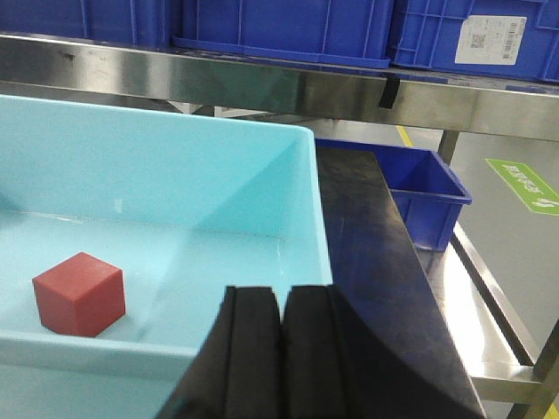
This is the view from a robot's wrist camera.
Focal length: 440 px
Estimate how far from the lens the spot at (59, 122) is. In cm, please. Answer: 33.3
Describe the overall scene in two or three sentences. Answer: A dark gripper reaches in from the bottom of the view beside a large light-blue bin holding a small object. Behind it are metal-edged surfaces and several dark-blue plastic crates, in what looks like a workshop or warehouse setting. A grey floor is visible on the right.
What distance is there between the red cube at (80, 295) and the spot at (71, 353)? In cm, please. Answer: 9.7
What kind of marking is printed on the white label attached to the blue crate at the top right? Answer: A black square code resembling a QR code, with some small print.
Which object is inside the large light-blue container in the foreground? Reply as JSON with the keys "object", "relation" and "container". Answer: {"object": "red block", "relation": "in", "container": "light-blue bin"}
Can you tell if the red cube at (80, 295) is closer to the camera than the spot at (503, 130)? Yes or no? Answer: Yes
